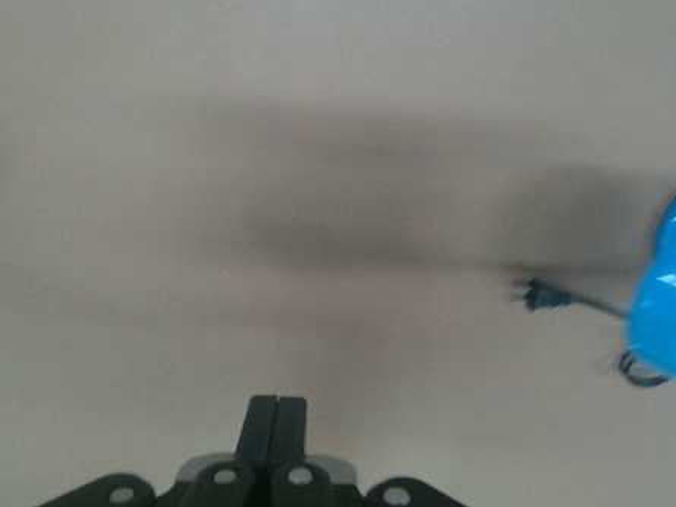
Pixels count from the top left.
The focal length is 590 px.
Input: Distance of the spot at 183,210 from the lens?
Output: 20.0 inches or so.
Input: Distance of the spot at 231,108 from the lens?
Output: 18.6 inches or so.
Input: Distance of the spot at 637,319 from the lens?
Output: 12.0 inches or so.
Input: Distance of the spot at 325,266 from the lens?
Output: 20.8 inches or so.
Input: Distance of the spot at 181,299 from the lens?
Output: 21.4 inches or so.
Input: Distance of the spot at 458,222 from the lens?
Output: 20.1 inches or so.
